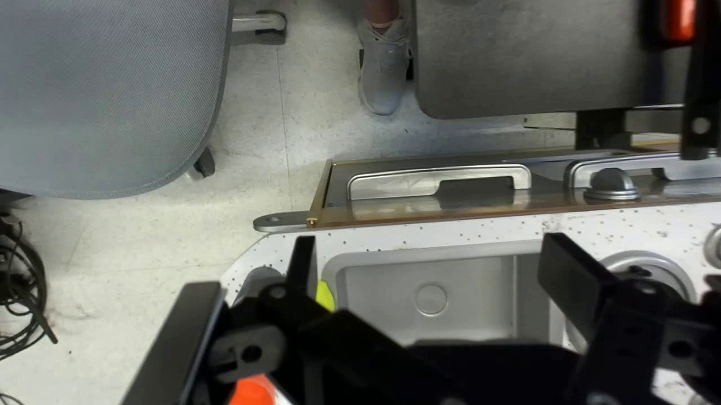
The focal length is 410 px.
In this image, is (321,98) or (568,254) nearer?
(568,254)

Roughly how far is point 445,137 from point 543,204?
0.500 metres

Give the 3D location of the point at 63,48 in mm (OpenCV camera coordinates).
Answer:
(-342, -179, 478)

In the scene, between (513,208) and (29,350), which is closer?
(513,208)

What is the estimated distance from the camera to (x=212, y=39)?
1.546ft

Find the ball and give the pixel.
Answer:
(325, 296)

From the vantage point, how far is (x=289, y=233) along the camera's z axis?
41.2 centimetres

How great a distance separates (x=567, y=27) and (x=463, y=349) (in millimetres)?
226

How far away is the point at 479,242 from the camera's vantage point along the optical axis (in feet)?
1.372

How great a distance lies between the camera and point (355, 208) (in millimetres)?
481

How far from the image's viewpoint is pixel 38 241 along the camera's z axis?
98.6cm

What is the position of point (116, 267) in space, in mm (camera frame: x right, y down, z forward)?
(-589, 156, 1000)

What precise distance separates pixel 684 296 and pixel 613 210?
4.75 inches

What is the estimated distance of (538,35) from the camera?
0.803 ft

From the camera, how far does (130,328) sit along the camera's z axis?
3.404 feet

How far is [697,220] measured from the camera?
42.0cm

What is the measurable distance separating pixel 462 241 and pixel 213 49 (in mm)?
350

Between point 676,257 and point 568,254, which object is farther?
point 676,257
